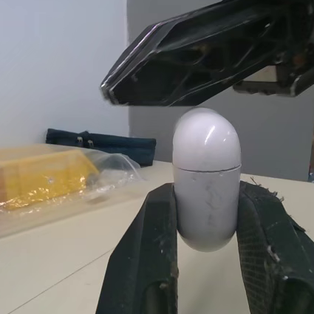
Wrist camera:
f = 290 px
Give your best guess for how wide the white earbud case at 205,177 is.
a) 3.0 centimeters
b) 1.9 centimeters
b
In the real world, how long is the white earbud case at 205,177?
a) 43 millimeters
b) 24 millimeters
a
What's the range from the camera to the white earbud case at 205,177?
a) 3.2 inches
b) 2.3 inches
a
